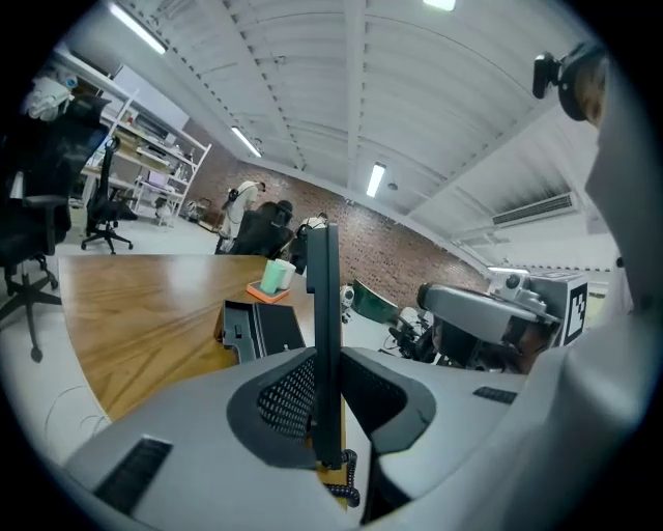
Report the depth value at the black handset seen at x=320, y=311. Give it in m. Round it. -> 0.1
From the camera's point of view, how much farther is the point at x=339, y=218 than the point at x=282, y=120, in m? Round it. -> 1.6
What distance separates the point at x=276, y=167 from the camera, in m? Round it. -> 3.9
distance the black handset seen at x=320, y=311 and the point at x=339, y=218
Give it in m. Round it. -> 3.9
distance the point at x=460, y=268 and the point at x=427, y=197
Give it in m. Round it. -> 2.5
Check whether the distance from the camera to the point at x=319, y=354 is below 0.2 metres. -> yep
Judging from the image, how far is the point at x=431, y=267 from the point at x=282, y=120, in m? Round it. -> 4.6
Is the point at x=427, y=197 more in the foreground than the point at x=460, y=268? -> yep
